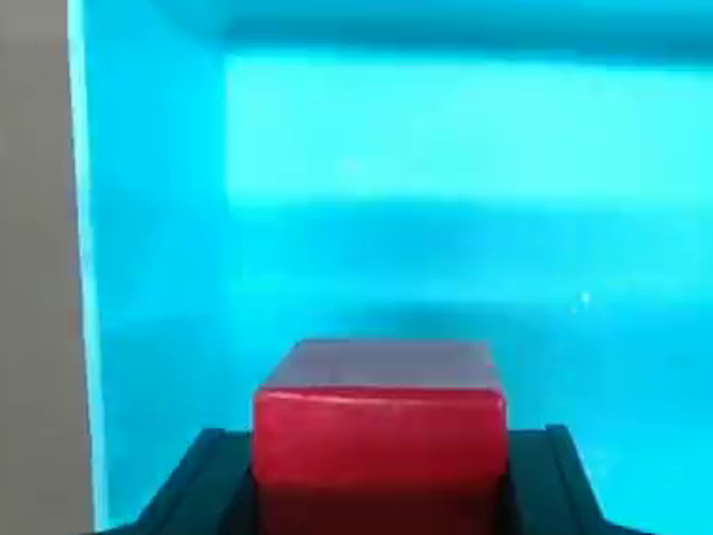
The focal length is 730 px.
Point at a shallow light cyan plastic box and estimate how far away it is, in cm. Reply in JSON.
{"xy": [146, 238], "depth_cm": 23.1}
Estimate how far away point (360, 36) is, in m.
0.278
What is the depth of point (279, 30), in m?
0.278
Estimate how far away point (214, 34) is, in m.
0.271
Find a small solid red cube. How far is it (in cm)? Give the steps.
Location: (378, 479)
Endpoints: (257, 506), (494, 506)
Size in the image = 494 - 257 = 237 px
Actual size: about 4.1 cm
Depth = focal length * actual size / size in the image = 730 * 4.1 / 237 = 12.6 cm
